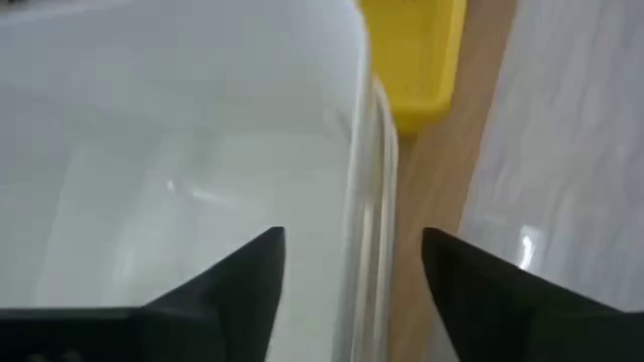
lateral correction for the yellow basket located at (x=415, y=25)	Right
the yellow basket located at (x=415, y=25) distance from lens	22.5cm
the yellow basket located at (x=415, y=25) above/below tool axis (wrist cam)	8.2cm up
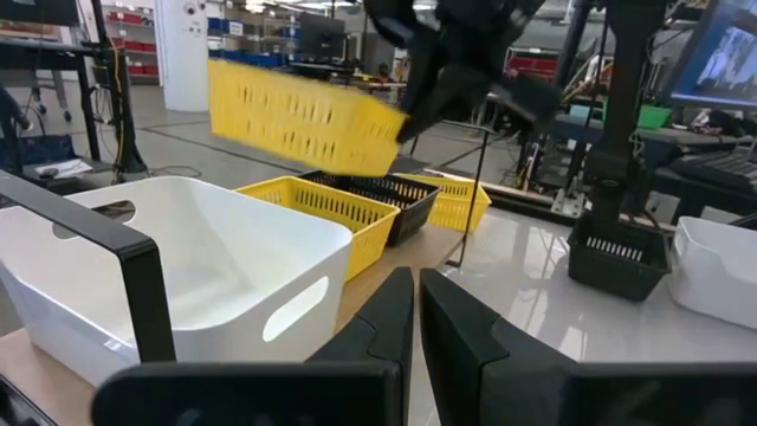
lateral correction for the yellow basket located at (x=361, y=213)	Left
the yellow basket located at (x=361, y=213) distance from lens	46.8cm
